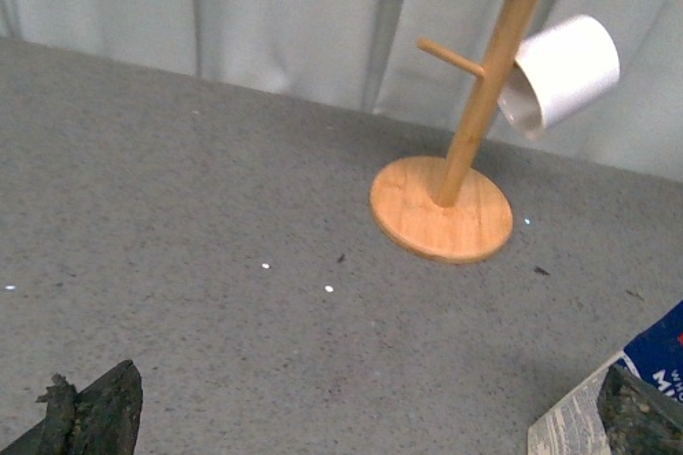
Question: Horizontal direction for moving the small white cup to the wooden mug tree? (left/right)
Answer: left

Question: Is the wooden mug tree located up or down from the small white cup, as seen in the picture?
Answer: down

